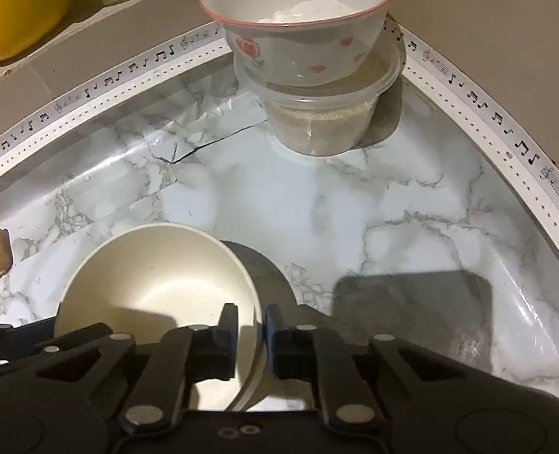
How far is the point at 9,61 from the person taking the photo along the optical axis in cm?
19.3

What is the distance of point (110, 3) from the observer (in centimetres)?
20.4

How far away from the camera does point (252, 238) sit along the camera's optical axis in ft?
0.780

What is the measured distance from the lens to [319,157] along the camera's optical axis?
0.265 m

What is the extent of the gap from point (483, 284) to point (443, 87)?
132mm

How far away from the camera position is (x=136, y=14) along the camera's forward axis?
0.697 ft

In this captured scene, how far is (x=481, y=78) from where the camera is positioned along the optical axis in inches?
7.17

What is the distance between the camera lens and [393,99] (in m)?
0.253

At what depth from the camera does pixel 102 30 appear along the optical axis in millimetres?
208

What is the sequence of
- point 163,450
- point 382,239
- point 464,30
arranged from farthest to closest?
point 382,239
point 464,30
point 163,450

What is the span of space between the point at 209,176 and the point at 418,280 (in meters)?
0.166

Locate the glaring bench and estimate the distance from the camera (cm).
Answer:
[356, 208], 24.1 cm

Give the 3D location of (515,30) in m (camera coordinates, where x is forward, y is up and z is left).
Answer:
(0.137, 0.102, -0.126)

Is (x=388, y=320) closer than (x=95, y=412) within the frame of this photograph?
No

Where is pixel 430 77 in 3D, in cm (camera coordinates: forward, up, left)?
(21.6, 10.2, -10.5)

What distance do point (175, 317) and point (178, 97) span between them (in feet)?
0.600

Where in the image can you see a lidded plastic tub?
(322,112)

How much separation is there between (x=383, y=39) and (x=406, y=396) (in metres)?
0.224
